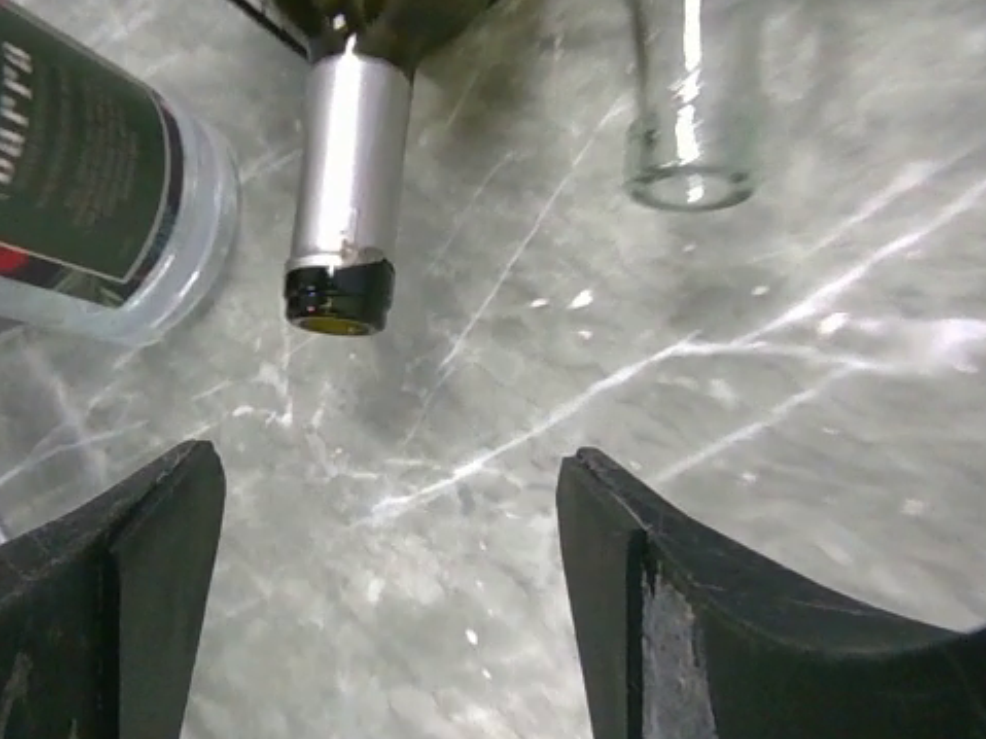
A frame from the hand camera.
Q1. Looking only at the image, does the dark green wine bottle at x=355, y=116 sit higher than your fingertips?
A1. Yes.

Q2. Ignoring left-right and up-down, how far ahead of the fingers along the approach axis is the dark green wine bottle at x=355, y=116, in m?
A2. 0.119 metres in the pointing direction.

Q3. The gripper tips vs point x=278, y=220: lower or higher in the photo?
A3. The gripper tips are lower in the photo.

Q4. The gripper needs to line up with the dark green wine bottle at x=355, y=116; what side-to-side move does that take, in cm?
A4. Best guess: 1.3 centimetres to the left.

